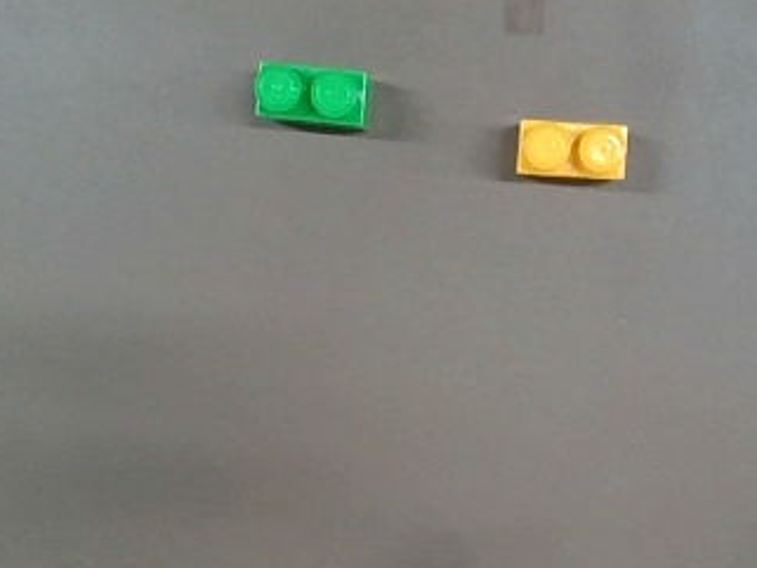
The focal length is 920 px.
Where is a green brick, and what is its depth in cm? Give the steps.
Location: (293, 93)
Edge pixels: (254, 88), (367, 103)
Size in pixels = √((367 − 254)² + (103 − 88)²) = 114 px
Real size ≈ 6.4 cm
Depth = focal length × real size / size in pixels = 920 × 6.4 / 114 = 51.6 cm
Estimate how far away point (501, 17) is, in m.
0.55
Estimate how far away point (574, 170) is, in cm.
52.9
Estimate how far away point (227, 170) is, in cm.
56.9
